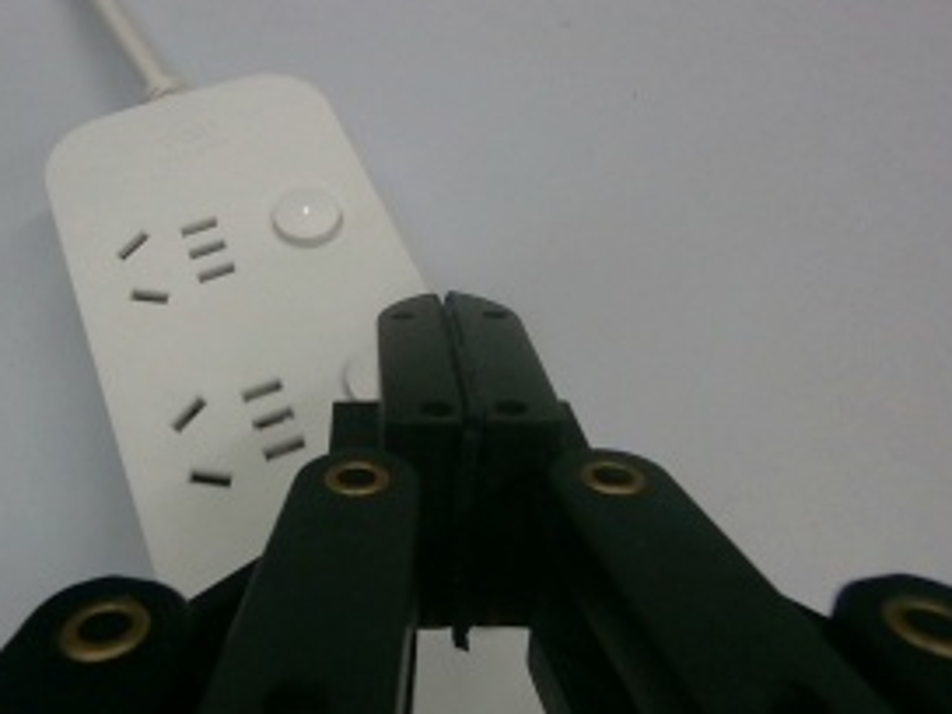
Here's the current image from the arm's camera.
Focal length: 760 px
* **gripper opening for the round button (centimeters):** 1.5
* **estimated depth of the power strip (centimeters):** 15.2
